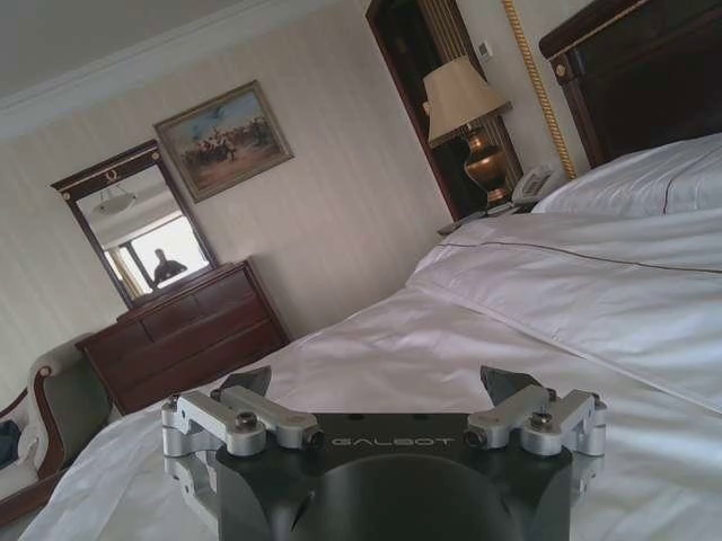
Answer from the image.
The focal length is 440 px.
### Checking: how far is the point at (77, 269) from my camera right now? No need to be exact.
308 centimeters

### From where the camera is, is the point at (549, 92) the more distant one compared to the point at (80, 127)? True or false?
false

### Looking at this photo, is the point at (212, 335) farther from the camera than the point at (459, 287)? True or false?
true

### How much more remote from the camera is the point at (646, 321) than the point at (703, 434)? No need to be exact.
13 centimeters

